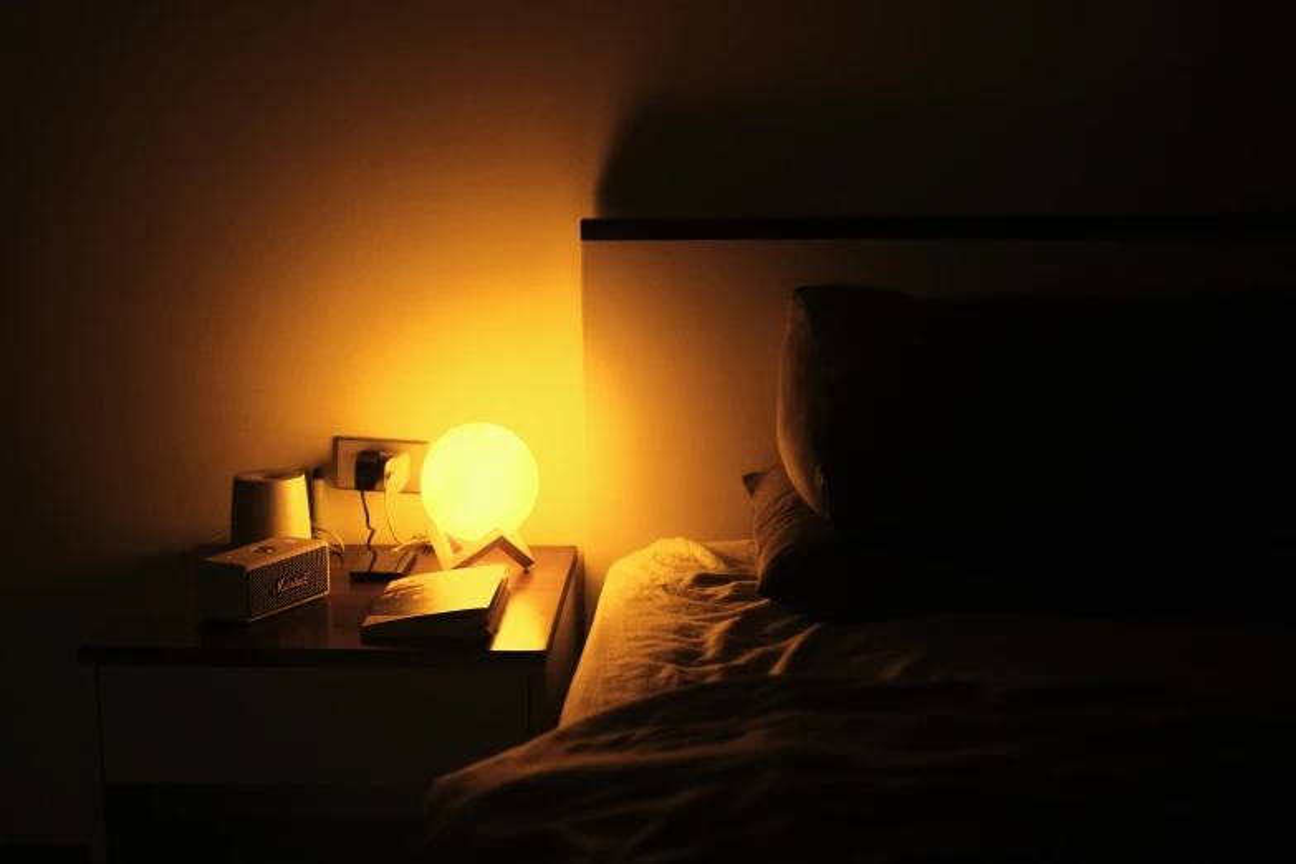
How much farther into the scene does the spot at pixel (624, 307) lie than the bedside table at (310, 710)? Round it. Around 0.3 m
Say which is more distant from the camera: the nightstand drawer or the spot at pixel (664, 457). The spot at pixel (664, 457)
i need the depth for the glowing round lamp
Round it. Around 2.2 m
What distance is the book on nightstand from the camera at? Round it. Around 2.0 m
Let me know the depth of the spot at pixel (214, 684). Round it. Around 2.0 m
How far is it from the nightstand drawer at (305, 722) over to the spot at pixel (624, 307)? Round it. Around 0.7 m
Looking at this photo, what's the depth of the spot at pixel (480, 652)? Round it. Around 2.0 m
